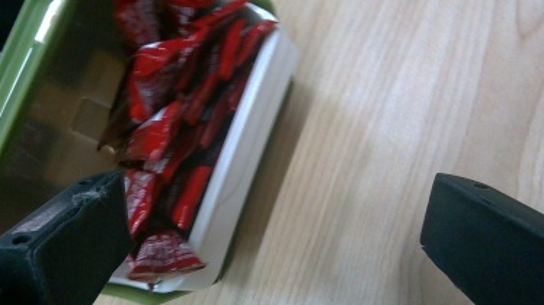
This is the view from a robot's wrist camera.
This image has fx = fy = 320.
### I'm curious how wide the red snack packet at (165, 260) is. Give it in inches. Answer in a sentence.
The red snack packet at (165, 260) has a width of 0.9 in.

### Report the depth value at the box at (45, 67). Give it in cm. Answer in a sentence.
The range from the camera to the box at (45, 67) is 11.1 cm.

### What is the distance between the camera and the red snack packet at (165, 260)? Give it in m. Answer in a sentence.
The range from the camera to the red snack packet at (165, 260) is 0.123 m.

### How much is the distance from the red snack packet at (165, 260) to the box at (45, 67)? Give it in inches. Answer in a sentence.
The distance separating the red snack packet at (165, 260) and the box at (45, 67) is roughly 3.2 in.

